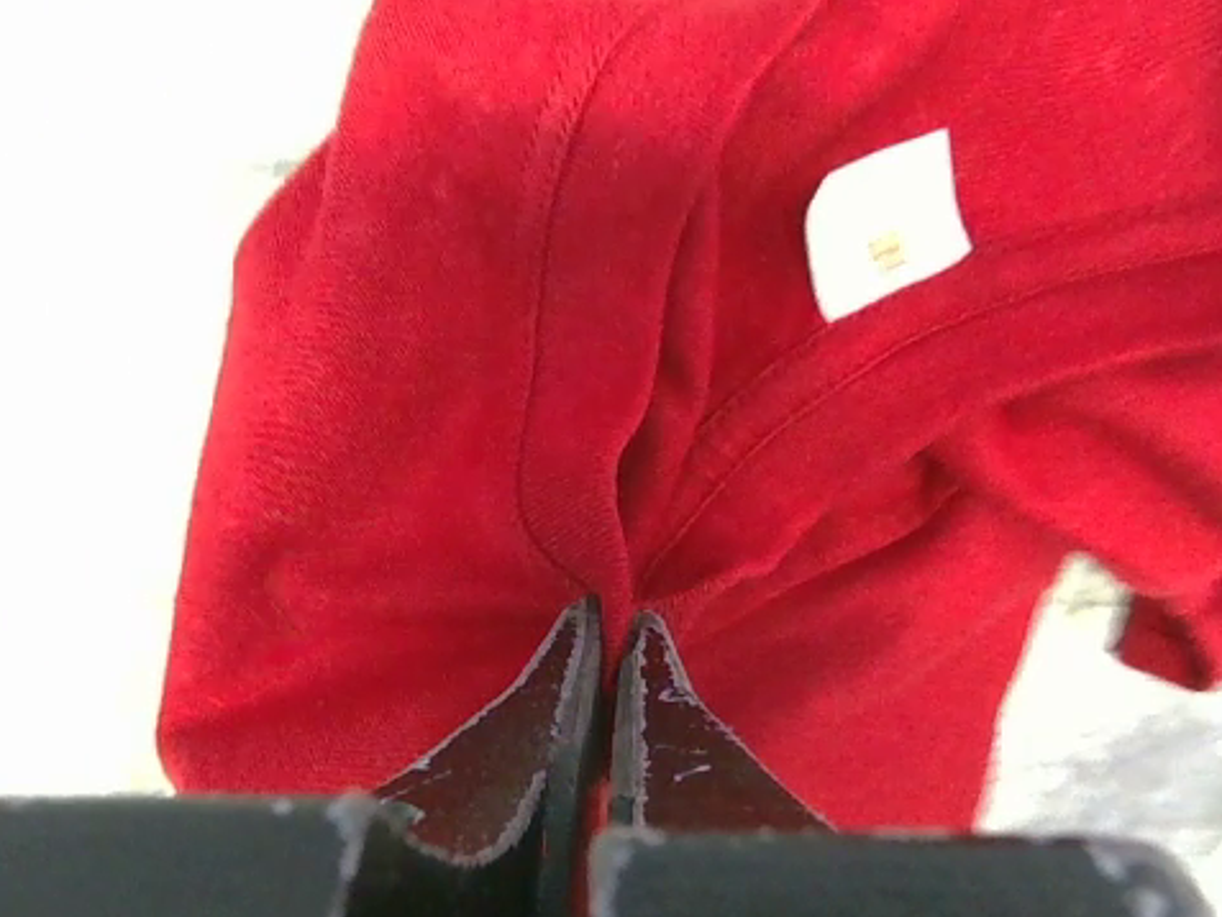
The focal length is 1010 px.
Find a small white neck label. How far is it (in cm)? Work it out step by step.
Position in the image: (882, 219)
Opposite edges: (808, 258), (955, 191)
Apparent size = √((955 − 808)² + (258 − 191)²) = 162 px
Physical size ≈ 2.6 cm
Distance = focal length × physical size ÷ apparent size = 1010 × 2.6 ÷ 162 = 16.2 cm
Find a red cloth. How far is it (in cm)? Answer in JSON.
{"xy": [536, 372], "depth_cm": 15.9}
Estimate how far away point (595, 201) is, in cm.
15.2
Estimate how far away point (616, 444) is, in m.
0.160
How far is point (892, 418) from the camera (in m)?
0.171
